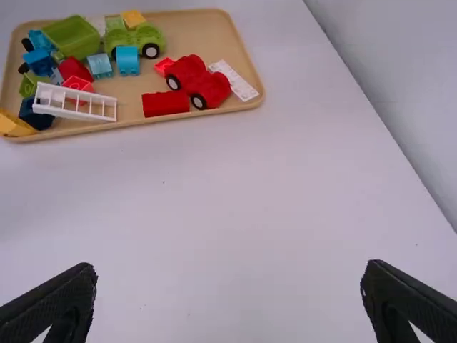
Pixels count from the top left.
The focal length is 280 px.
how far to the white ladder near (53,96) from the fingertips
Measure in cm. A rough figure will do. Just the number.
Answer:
38
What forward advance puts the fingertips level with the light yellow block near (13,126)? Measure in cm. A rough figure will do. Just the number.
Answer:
26
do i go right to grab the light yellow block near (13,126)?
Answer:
No
